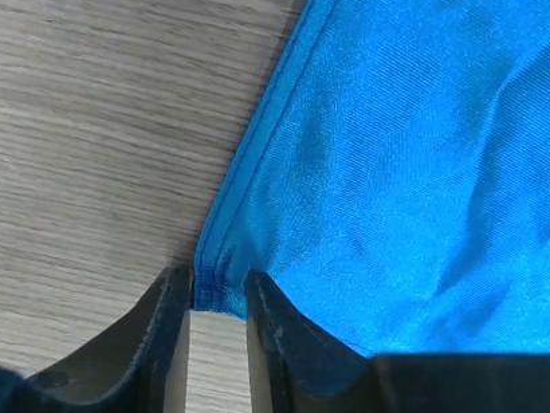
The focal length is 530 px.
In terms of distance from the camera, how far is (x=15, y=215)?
0.447 feet

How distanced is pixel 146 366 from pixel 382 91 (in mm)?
84

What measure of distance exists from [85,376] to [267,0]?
0.283ft

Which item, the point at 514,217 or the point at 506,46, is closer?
the point at 506,46

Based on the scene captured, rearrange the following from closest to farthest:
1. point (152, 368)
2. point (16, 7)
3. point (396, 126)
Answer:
1. point (152, 368)
2. point (16, 7)
3. point (396, 126)

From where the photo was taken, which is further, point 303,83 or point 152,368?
point 303,83

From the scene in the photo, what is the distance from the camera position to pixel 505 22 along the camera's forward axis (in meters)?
0.125

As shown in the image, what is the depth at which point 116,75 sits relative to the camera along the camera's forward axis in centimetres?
12.2

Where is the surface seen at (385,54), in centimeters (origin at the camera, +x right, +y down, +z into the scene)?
(2.5, -3.5, 12.5)

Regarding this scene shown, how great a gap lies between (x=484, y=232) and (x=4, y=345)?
0.481ft

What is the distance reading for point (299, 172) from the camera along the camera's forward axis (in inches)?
5.35

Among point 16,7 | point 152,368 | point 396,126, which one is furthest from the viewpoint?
point 396,126

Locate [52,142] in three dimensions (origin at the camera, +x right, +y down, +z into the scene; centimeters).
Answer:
(-5.6, -1.6, 12.8)

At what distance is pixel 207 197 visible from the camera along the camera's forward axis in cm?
13.8

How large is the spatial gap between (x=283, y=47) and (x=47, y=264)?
0.088 m

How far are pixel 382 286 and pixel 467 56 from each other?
66 millimetres

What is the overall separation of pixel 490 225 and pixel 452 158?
0.024 metres

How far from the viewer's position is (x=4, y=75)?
120 mm

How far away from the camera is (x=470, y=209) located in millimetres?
146

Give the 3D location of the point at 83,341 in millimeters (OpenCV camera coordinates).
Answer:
(-60, 42, 158)

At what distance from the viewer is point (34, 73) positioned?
0.120m

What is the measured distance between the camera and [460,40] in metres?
0.126

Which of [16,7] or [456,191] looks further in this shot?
[456,191]
